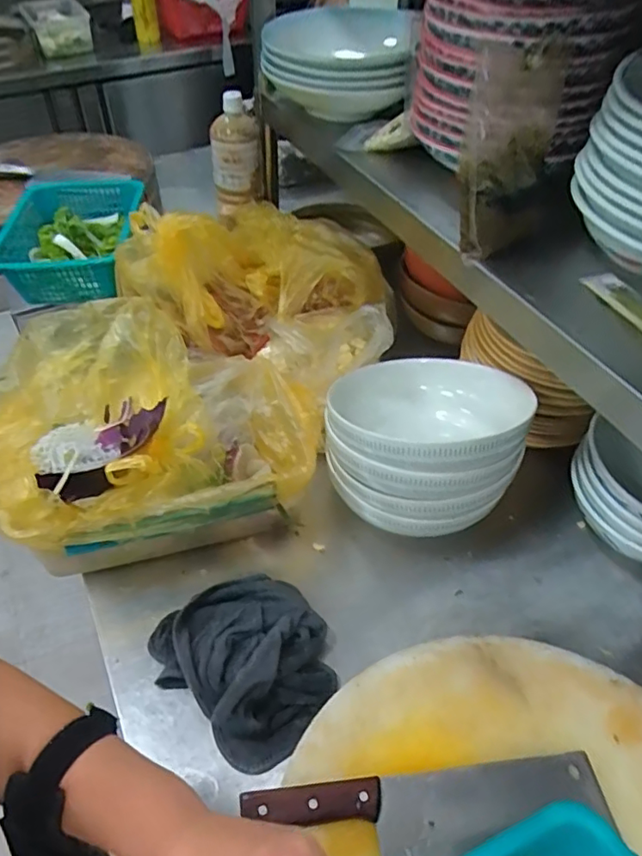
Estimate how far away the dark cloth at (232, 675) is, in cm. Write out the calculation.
Edges: (164, 617), (291, 755)
Actual span ≈ 20.9 cm
Span in pixels = √((291 − 164)² + (755 − 617)²) = 188 px
Focal length ≈ 570 px
Depth = focal length × actual span ÷ span in pixels = 570 × 20.9 ÷ 188 = 63.4 cm
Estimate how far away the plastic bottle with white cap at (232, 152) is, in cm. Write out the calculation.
Edges: (227, 90), (238, 207)
Actual span ≈ 20.0 cm
Span in pixels = √((238 − 227)² + (207 − 90)²) = 118 px
Depth = focal length × actual span ÷ span in pixels = 570 × 20.0 ÷ 118 = 96.6 cm
